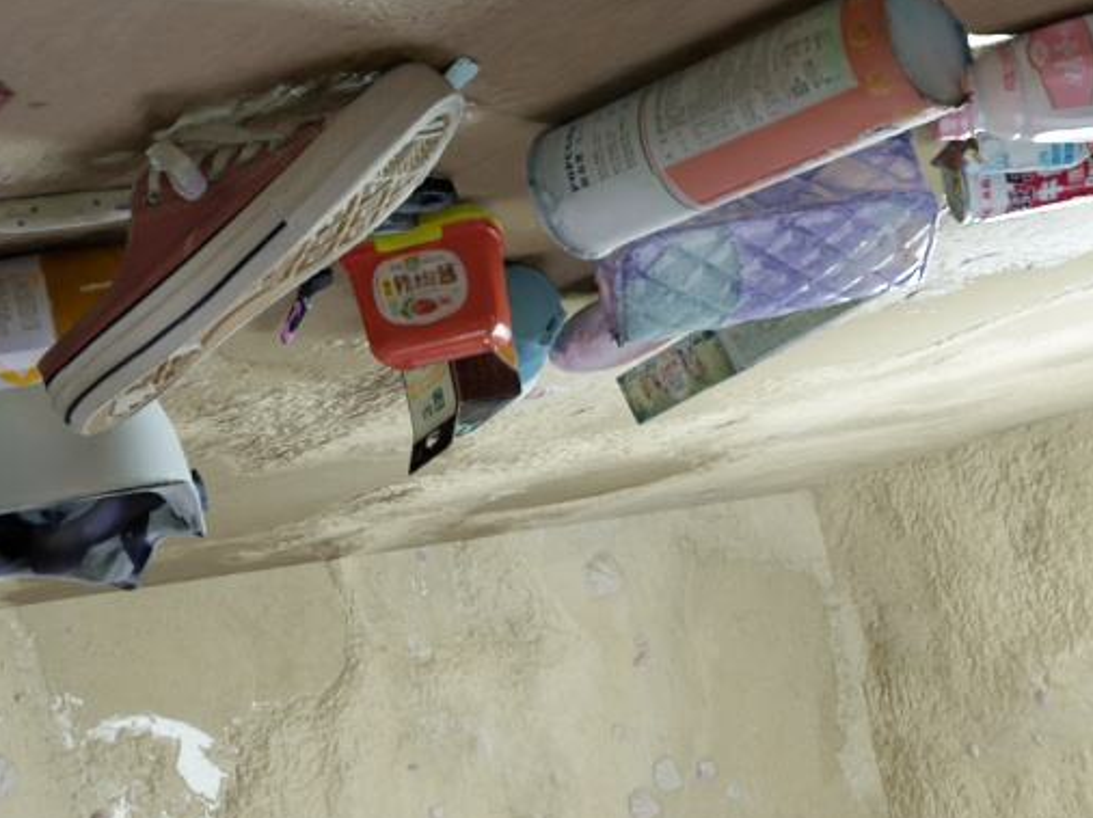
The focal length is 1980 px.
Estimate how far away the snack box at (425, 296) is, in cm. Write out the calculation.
Edge pixels: (338, 263), (505, 263)
Physical size across the line of sight ~ 9.6 cm
Size in the image = 505 - 338 = 167 px
Distance = focal length * physical size / size in the image = 1980 * 9.6 / 167 = 113.8 cm
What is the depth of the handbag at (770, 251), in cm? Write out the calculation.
Edge pixels: (613, 326), (939, 194)
Physical size across the line of sight ~ 20.4 cm
Size in the image = sqrt((939 - 613)**2 + (326 - 194)**2) = 352 px
Distance = focal length * physical size / size in the image = 1980 * 20.4 / 352 = 114.8 cm
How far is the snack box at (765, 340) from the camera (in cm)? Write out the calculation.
Edge pixels: (636, 422), (890, 291)
Physical size across the line of sight ~ 21.0 cm
Size in the image = sqrt((890 - 636)**2 + (422 - 291)**2) = 286 px
Distance = focal length * physical size / size in the image = 1980 * 21.0 / 286 = 145.4 cm
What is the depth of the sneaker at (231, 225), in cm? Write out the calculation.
Edge pixels: (47, 394), (474, 63)
Physical size across the line of sight ~ 24.3 cm
Size in the image = sqrt((474 - 47)**2 + (394 - 63)**2) = 540 px
Distance = focal length * physical size / size in the image = 1980 * 24.3 / 540 = 89.1 cm
